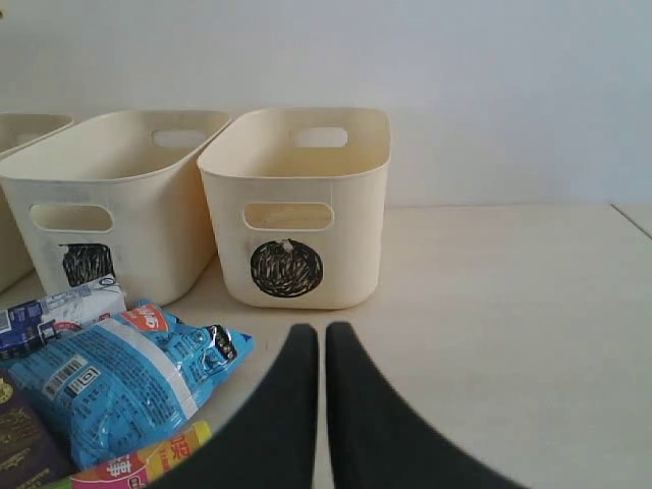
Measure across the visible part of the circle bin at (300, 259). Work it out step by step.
True size ≈ 15.5 cm
Opposite edges: (210, 208), (383, 208)
Size in pixels = 383 − 210 = 173 px
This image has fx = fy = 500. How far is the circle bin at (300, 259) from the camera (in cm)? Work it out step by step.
Depth = focal length × true size ÷ size in pixels = 500 × 15.5 ÷ 173 = 44.8 cm
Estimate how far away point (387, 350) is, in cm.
43.5
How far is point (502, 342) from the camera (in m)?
0.44
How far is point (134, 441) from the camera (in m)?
0.32
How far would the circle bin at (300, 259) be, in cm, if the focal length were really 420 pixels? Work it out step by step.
Depth = focal length × true size ÷ size in pixels = 420 × 15.5 ÷ 173 = 37.6 cm
